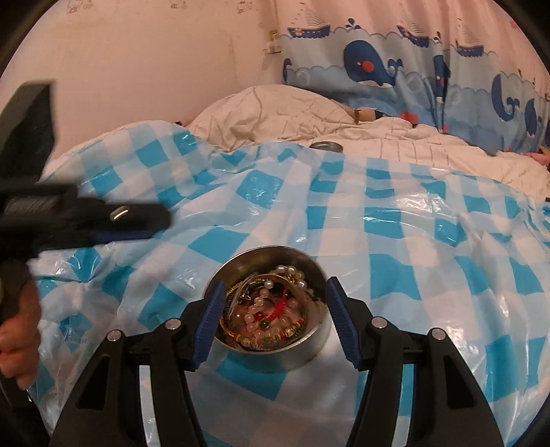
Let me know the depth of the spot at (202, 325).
0.075 m.
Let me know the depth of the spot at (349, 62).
0.673 m.
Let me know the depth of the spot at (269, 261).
0.188 m.
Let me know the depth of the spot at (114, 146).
0.285 m.
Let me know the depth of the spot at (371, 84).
0.696 m.
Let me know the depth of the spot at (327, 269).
0.211 m.
